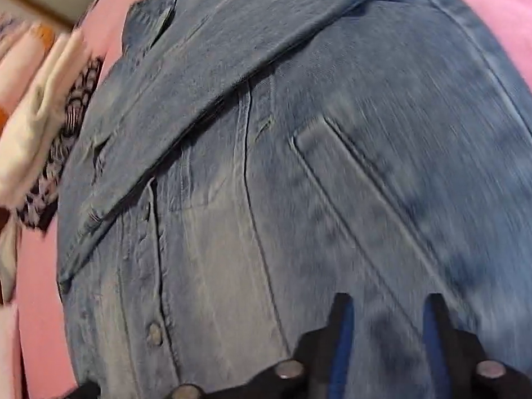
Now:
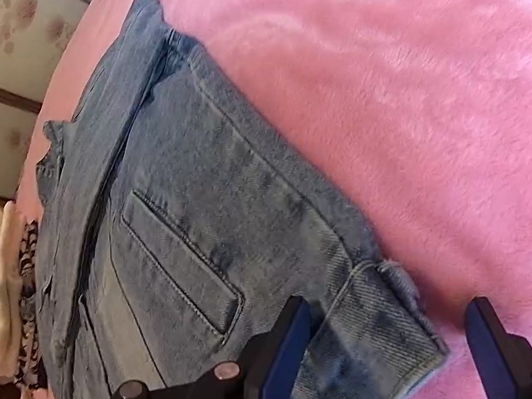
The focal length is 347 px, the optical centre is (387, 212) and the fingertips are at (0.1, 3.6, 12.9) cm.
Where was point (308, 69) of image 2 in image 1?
out of view
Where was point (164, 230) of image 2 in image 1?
[374, 195]
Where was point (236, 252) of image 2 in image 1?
[488, 279]
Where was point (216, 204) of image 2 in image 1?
[481, 216]
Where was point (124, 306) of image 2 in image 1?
[247, 241]
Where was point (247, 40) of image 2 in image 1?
out of view
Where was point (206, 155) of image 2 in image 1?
[482, 151]
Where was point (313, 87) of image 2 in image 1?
out of view
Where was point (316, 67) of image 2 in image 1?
out of view
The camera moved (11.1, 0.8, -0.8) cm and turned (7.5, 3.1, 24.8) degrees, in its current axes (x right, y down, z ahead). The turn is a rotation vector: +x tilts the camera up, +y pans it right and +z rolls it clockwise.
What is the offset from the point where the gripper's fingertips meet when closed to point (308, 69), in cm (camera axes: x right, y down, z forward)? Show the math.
In image 1: out of view, so can't triangulate
Estimated depth ≈ 14.2 cm
Right of the camera ≈ -3.5 cm
Down from the camera ≈ -6.4 cm
From the fingertips = (right, down, depth) − fingertips = (-3.5, -6.4, 14.2) − (0.1, 3.6, 12.9) = (-3.6, -10.0, 1.3) cm
If I closed now, would that point be between the fingertips? no
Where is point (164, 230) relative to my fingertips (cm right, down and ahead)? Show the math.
In image 1: (374, 195)
Lens distortion: too large to triangulate
Estimated depth ≈ 16.3 cm
Right of the camera ≈ -12.3 cm
Down from the camera ≈ 1.0 cm
From the fingertips = (right, down, depth) − fingertips = (-12.3, 1.0, 16.3) − (0.1, 3.6, 12.9) = (-12.4, -2.6, 3.4) cm
If I closed now, would that point be between the fingertips? no
